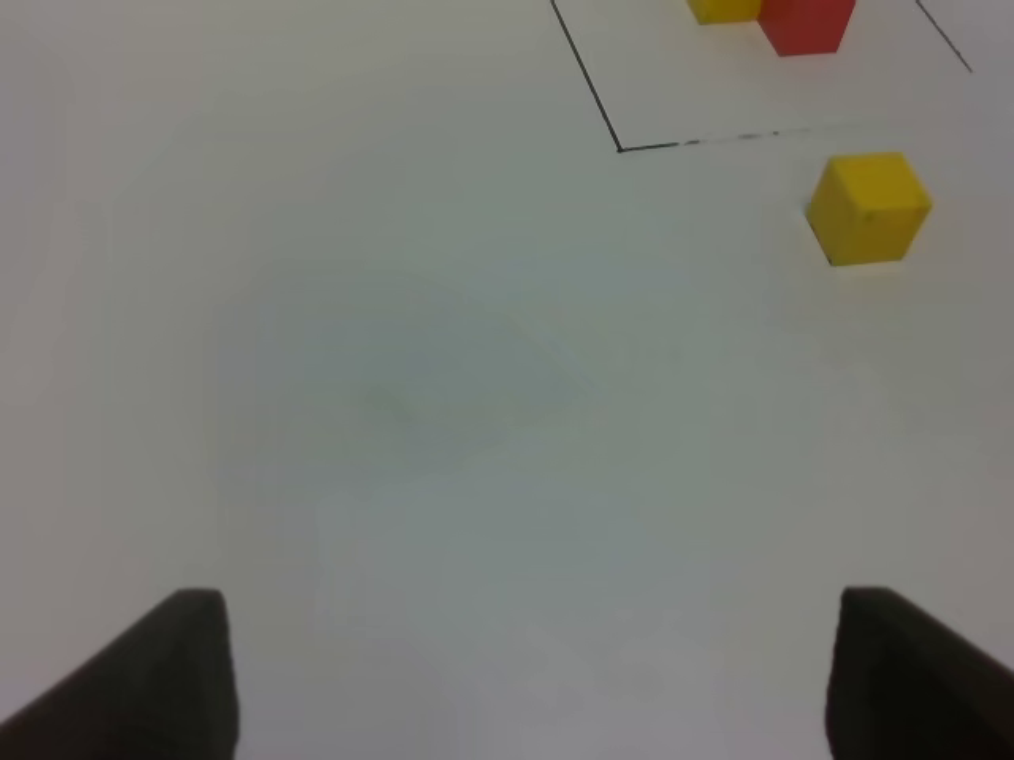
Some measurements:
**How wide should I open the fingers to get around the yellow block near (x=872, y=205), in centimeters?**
5.8 cm

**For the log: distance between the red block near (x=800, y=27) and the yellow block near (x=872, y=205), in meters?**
The distance is about 0.172 m.

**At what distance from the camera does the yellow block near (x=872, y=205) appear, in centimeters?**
Looks like 46.0 cm.

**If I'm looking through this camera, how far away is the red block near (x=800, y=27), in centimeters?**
Estimated at 57.8 cm.

